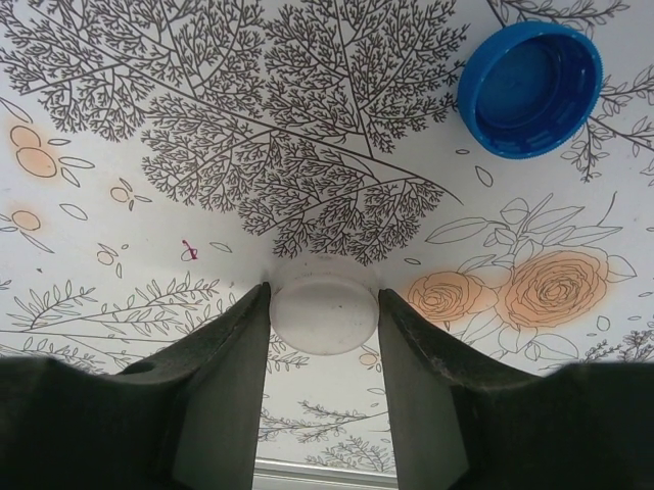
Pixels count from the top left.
Toward the white cap at (324, 317), the blue cap at (530, 89) must move in the image in this vertical direction: down.
As seen in the photo, from the blue cap at (530, 89) the gripper is off to the left.
The white cap at (324, 317) sits, compared with the blue cap at (530, 89), to the left in the photo.
